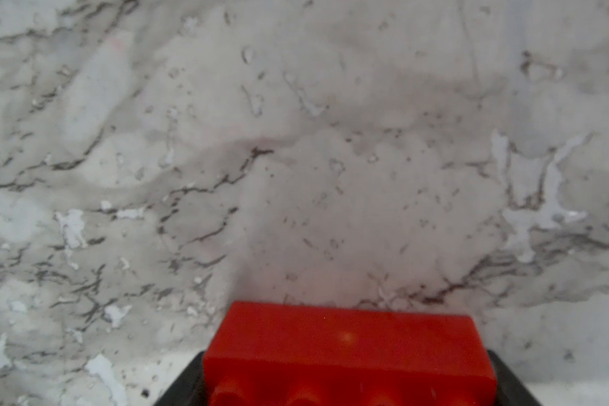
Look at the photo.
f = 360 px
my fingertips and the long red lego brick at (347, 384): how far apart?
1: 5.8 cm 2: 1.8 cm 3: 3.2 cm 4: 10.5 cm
2
